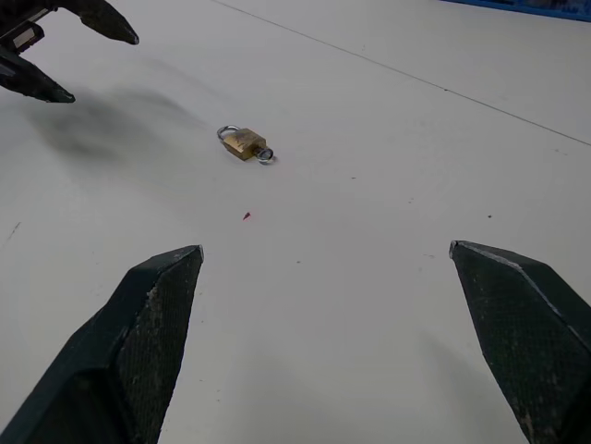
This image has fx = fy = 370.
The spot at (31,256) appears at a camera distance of 21.0 cm.
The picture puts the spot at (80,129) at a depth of 29.8 cm.
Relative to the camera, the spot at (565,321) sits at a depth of 6.1 cm.
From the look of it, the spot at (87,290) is 19.2 cm from the camera.
